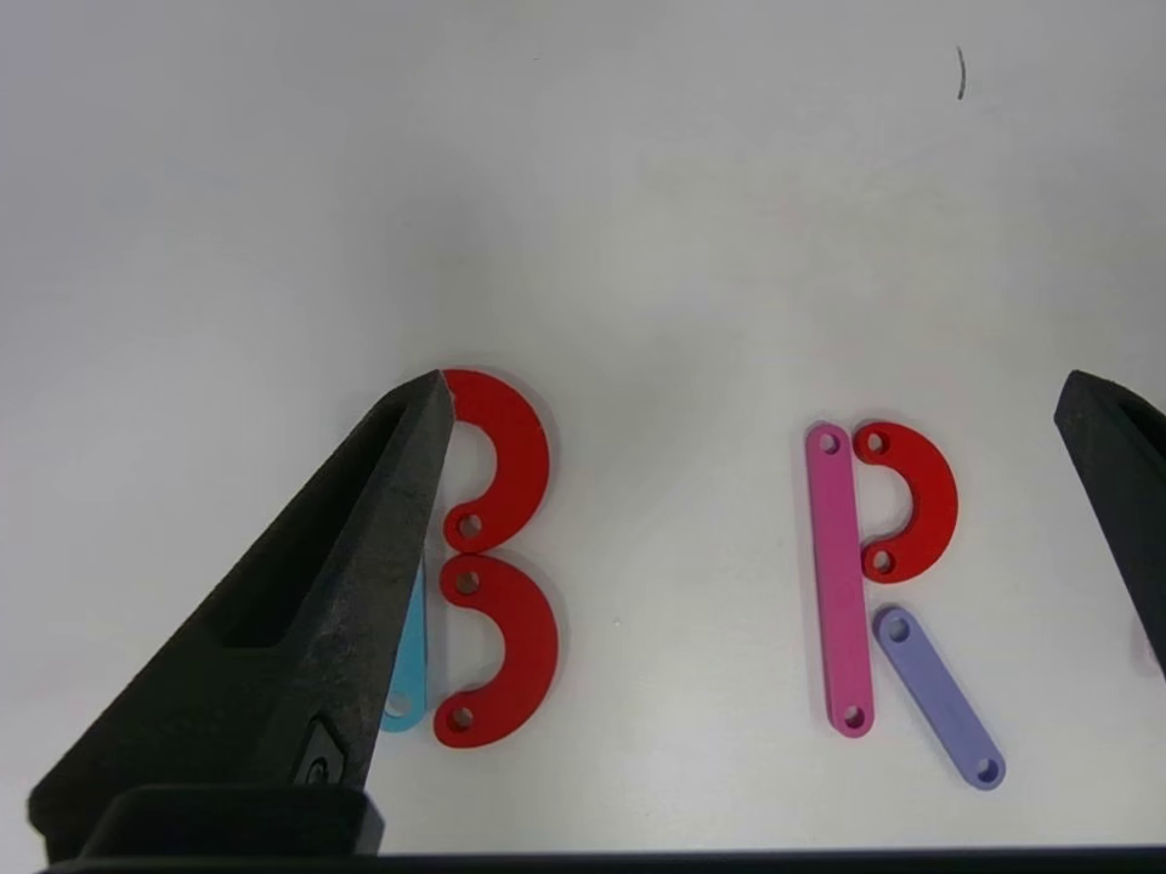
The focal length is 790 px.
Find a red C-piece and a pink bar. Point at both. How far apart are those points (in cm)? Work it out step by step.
Red C-piece: pixel (894, 447), depth ≈ 34.2 cm
Pink bar: pixel (830, 457), depth ≈ 33.4 cm
Gap across the image ≈ 3.0 cm
Depth gap = 34.2 − 33.4 = 0.8 cm
Total distance = √(gap across the image² + depth gap²) = √(3.0² + 0.8²) = 3.1 cm
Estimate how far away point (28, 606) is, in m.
0.281
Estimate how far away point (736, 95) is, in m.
0.353
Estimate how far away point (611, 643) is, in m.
0.315
